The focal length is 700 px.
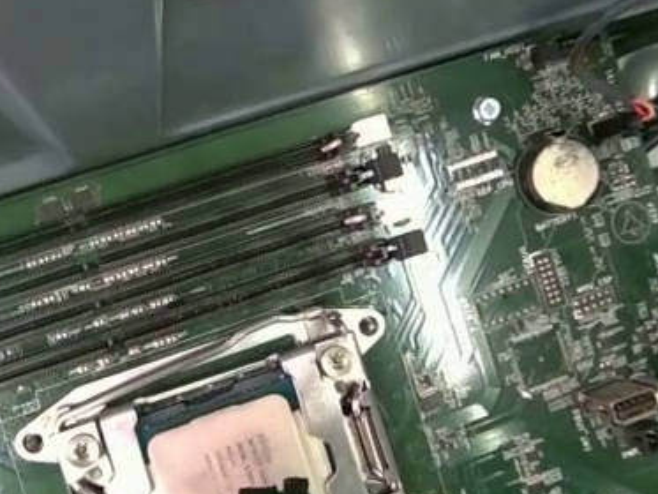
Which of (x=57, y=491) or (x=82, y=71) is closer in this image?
(x=82, y=71)

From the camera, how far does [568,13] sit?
19.8 centimetres

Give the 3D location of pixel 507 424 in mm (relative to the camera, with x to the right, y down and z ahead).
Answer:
(50, 50, 206)

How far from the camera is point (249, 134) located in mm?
187

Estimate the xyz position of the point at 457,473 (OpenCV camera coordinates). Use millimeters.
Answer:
(35, 63, 202)

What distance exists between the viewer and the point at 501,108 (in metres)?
0.207

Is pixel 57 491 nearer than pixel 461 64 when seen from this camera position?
Yes

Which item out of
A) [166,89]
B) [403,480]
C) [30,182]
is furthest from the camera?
[403,480]

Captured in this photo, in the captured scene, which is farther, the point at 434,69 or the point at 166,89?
the point at 434,69

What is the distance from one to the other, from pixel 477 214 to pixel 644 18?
0.298ft

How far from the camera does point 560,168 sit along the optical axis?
0.669 ft

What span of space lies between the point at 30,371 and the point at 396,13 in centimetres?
12.4

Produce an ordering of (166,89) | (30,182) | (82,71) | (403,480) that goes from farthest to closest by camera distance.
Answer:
(403,480)
(30,182)
(166,89)
(82,71)

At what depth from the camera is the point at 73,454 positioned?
0.171m

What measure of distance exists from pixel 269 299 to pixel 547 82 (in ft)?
0.335

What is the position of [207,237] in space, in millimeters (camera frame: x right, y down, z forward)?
(-32, -3, 183)

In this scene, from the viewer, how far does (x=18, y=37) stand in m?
0.079

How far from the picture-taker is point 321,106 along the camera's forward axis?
19.1 centimetres

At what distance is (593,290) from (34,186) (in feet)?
0.522

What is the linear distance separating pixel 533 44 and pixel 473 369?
0.309 ft

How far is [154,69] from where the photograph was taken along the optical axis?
112mm

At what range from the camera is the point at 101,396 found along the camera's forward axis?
0.575 ft

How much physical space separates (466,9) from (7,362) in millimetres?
138
